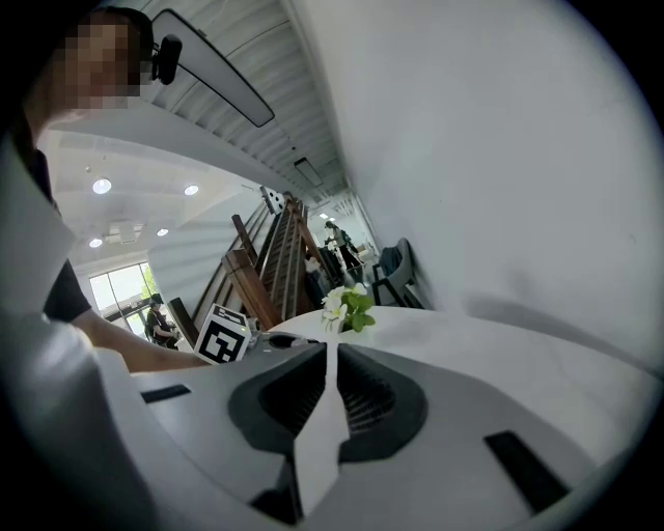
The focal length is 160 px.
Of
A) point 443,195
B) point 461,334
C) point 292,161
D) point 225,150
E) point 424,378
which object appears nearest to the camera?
point 424,378

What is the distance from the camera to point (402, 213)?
94.5cm

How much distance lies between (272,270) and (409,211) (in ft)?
4.834

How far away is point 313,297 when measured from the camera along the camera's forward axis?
2.489 meters

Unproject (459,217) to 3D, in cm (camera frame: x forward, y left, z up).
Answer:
(39.8, -38.5, 15.2)

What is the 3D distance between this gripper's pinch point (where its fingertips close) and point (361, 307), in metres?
0.224

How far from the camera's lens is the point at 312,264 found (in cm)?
270.2

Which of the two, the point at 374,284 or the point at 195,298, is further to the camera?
the point at 195,298

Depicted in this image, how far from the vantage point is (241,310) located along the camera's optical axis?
2.436 metres

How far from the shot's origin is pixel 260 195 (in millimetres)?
5216

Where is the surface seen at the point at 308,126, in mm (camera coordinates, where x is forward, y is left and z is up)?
(1717, 358, 1938)

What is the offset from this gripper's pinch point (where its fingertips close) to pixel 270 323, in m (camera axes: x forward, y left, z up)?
(1.062, 0.511, -0.405)

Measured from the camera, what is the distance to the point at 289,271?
202.5cm

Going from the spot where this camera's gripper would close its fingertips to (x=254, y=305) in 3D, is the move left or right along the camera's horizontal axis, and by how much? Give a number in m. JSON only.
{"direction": "left", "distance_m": 0.631}

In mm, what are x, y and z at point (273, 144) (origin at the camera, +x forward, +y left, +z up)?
(1794, 862, 1715)

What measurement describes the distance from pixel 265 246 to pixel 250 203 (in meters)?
1.776

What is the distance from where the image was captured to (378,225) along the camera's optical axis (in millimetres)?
2256

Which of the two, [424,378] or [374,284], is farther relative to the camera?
[374,284]

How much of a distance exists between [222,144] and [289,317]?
6.921 ft

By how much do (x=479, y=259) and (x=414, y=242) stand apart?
61.4cm

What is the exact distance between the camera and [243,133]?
1.330m

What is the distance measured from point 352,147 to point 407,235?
3.517ft

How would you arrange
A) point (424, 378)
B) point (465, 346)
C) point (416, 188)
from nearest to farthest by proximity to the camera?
point (424, 378) → point (465, 346) → point (416, 188)

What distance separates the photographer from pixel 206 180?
4379 millimetres

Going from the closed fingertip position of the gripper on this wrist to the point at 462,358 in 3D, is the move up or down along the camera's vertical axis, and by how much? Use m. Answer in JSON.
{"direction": "down", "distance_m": 0.094}

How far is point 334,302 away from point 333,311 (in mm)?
19

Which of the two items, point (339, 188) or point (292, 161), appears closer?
point (292, 161)
